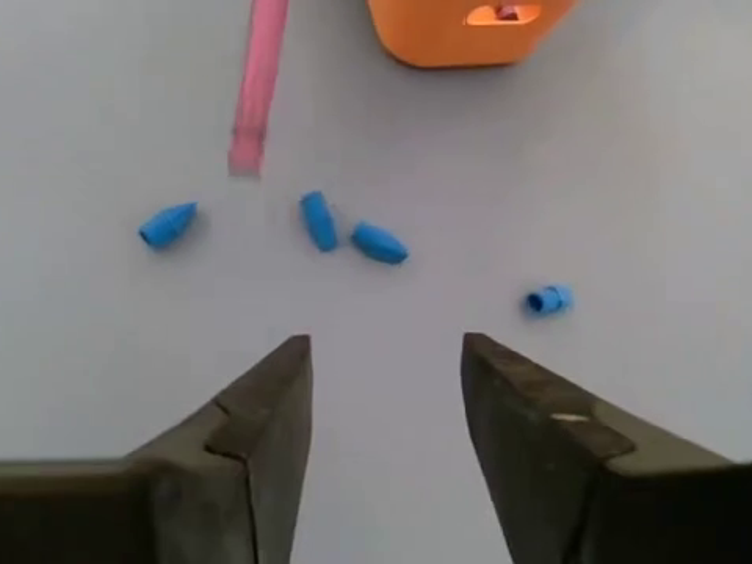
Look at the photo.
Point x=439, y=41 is 25 mm above the table.
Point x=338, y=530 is 0 mm above the table.
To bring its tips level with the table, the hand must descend 93 mm.
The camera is 199 mm above the table.
